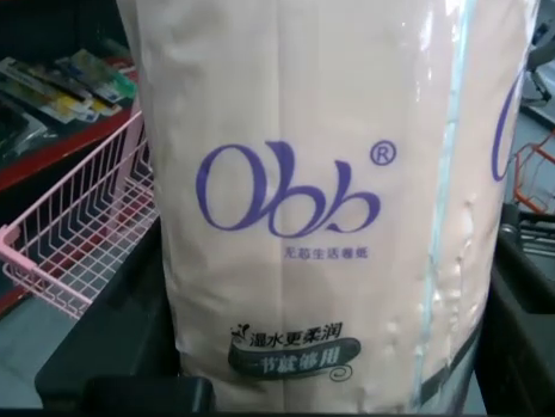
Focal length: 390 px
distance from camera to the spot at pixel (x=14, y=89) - 1015 millimetres
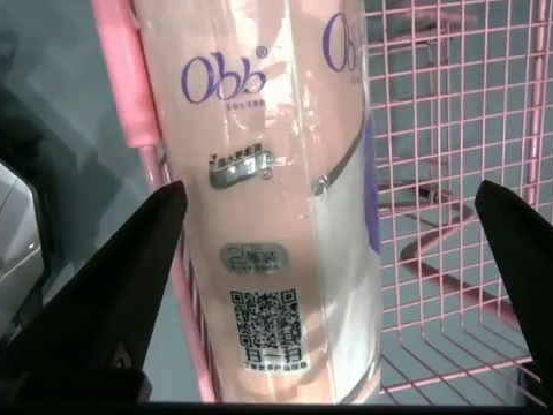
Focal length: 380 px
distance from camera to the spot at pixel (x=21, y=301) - 657 millimetres
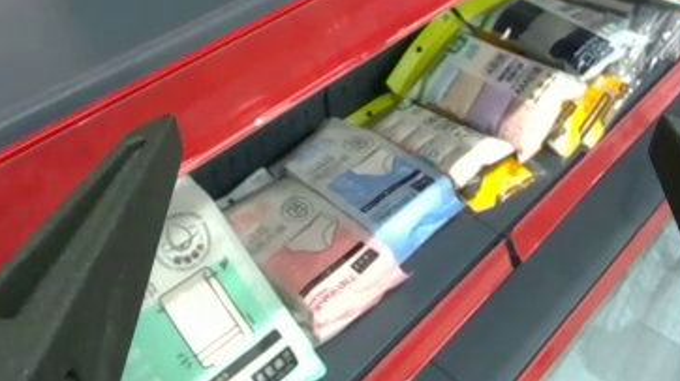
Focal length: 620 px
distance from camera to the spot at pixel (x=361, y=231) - 656 millimetres
